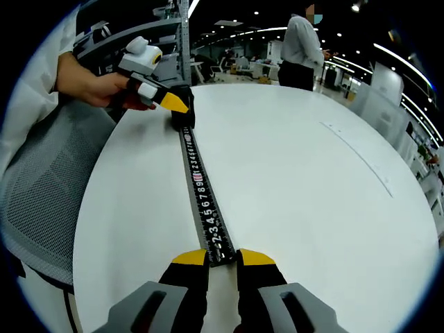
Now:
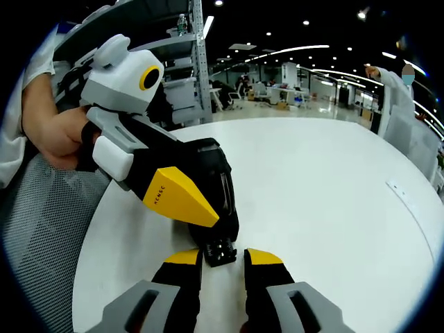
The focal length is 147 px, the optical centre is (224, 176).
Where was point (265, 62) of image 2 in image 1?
[251, 38]
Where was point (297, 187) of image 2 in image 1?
[235, 112]
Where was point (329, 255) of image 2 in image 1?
[246, 135]
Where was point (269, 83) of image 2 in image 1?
[253, 58]
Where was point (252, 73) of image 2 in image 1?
[236, 48]
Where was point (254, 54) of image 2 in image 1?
[240, 30]
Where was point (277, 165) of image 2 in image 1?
[226, 105]
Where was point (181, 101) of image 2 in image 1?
[164, 74]
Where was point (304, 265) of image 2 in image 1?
[229, 137]
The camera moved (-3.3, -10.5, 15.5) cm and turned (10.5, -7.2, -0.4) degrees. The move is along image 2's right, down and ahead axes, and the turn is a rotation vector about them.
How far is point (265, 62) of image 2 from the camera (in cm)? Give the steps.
In image 1: (251, 38)
Lens distortion: too large to triangulate
Depth by eye ≈ 438.4 cm
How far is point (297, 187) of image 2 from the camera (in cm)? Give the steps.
In image 1: (235, 112)
Lens distortion: too large to triangulate
Depth by eye ≈ 18.6 cm
